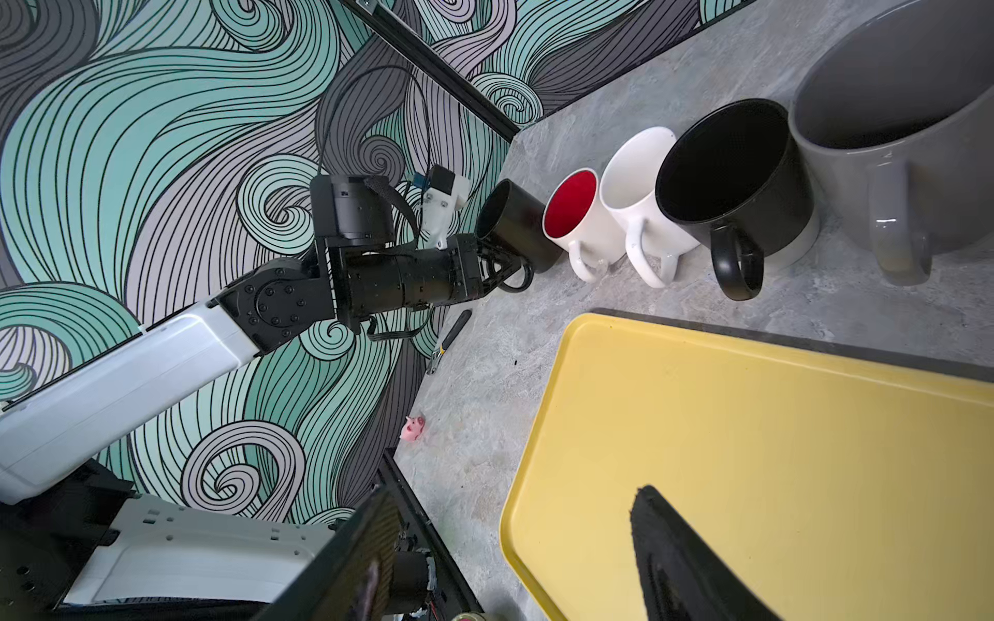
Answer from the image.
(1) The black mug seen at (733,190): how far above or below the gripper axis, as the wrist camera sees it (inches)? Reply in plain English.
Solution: Move 1.4 inches up.
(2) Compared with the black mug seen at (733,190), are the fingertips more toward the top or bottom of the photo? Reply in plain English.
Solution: The fingertips are closer to the bottom edge than the black mug seen at (733,190).
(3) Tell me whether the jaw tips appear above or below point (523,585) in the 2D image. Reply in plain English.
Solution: In the 2D image, the jaw tips are above point (523,585).
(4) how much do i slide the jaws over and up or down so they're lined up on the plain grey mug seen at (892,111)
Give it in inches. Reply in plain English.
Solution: It needs 8.8 inches to the right and 3.6 inches up.
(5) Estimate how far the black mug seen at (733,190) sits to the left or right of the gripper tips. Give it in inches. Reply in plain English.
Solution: Estimate: 7.4 inches to the right.
